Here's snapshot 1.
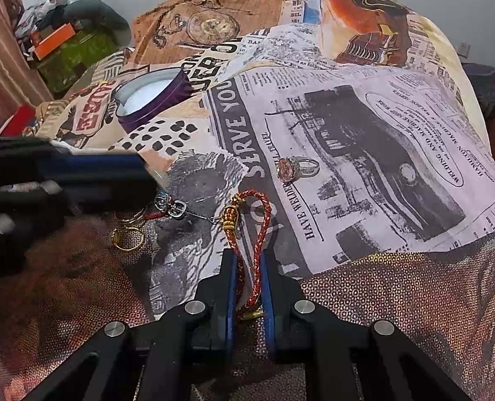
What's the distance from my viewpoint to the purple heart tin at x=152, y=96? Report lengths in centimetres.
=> 27.5 centimetres.
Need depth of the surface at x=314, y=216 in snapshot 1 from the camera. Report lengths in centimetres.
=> 14.2 centimetres.
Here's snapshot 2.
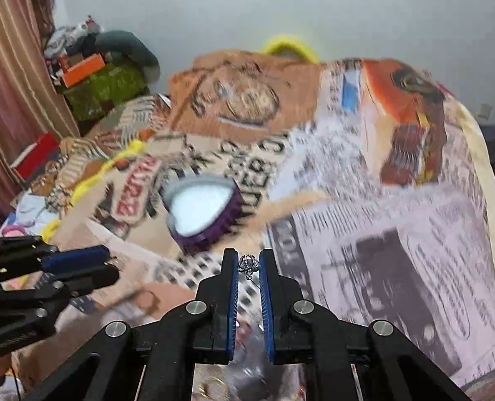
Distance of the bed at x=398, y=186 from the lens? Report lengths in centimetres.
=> 30.9 centimetres.
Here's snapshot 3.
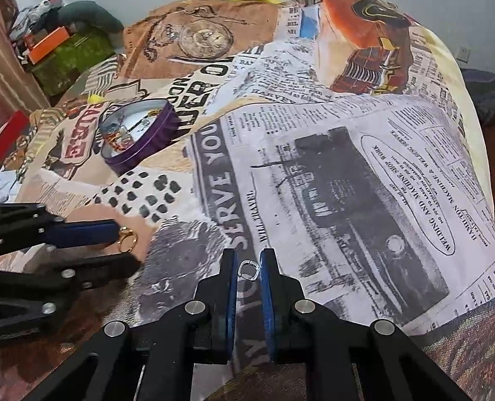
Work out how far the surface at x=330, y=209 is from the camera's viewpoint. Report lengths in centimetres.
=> 17.8 centimetres.
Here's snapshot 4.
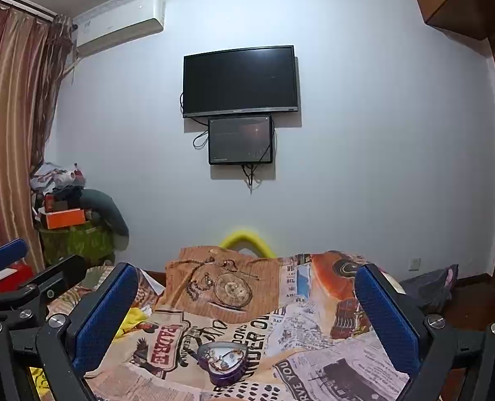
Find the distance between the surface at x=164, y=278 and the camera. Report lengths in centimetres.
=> 112.7 centimetres.
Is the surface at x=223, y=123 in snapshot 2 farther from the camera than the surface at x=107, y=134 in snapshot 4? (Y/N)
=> N.
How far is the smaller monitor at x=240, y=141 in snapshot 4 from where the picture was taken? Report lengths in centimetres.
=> 153.5 centimetres.
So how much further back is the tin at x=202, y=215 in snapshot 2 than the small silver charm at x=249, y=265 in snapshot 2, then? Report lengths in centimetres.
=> 18.0 centimetres.
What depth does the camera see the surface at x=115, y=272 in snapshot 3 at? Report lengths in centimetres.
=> 14.2 centimetres.
